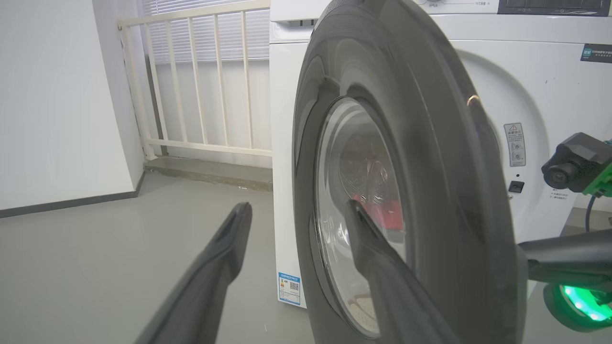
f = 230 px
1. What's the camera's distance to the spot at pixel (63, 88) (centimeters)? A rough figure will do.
113 cm
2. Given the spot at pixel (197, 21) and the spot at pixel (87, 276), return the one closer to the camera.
the spot at pixel (87, 276)
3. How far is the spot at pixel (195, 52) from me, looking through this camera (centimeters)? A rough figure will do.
138 cm
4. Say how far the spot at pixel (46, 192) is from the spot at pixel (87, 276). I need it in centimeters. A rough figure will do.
87 cm
